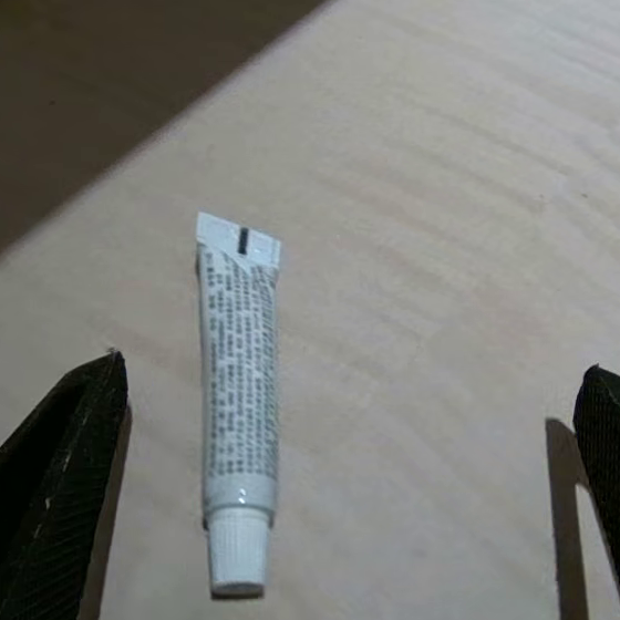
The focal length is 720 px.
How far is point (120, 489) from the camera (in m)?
0.13
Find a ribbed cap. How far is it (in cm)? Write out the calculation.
Location: (238, 553)
Edge pixels: (238, 507), (238, 597)
Apparent span = 597 - 507 = 90 px
Actual span: about 1.4 cm
Depth = focal length * actual span / apparent span = 720 * 1.4 / 90 = 11.2 cm
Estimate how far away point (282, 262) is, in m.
0.14
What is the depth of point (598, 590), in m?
0.12
